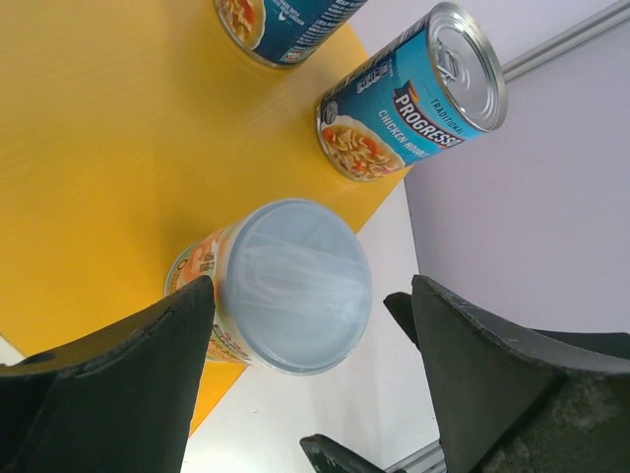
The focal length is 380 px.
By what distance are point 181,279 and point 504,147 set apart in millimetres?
769

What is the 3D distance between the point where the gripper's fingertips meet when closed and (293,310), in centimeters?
1.5

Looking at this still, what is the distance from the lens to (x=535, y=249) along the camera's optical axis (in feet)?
2.424

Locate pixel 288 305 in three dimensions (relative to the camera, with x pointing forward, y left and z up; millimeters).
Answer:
(155, 12, -28)

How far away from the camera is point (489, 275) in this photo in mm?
812

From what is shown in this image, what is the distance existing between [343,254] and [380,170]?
140 millimetres

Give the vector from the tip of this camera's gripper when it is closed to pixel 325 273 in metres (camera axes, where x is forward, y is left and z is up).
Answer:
(0.018, -0.005, 0.003)

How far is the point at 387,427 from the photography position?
74.6 centimetres

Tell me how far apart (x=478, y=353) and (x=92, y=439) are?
0.081 m

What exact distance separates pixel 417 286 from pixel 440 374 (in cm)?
3.4

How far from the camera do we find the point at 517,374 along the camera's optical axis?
71mm

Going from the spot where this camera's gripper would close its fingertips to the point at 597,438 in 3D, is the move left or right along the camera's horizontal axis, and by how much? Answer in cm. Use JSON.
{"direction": "right", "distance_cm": 4.3}

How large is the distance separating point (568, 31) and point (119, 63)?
761 millimetres

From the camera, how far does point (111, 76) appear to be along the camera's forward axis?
215 millimetres

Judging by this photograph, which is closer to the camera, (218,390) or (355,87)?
(218,390)

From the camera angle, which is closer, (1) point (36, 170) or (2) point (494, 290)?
(1) point (36, 170)

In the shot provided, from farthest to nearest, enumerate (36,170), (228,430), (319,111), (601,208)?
(601,208) → (228,430) → (319,111) → (36,170)

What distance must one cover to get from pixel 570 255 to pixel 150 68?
73.8 cm

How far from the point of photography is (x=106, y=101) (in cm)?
21.1

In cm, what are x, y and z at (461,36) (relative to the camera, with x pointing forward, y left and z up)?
(25.0, -9.4, 13.2)

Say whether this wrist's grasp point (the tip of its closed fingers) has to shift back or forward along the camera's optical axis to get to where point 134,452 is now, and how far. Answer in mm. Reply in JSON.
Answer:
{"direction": "back", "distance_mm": 65}

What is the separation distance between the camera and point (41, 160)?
0.187 meters

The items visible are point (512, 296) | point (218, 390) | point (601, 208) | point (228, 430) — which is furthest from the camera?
point (512, 296)

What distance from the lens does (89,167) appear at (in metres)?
0.199

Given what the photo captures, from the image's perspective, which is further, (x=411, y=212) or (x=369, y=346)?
(x=411, y=212)

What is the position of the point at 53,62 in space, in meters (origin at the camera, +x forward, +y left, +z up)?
(0.198, 0.138, 0.091)

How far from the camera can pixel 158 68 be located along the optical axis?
0.233 m
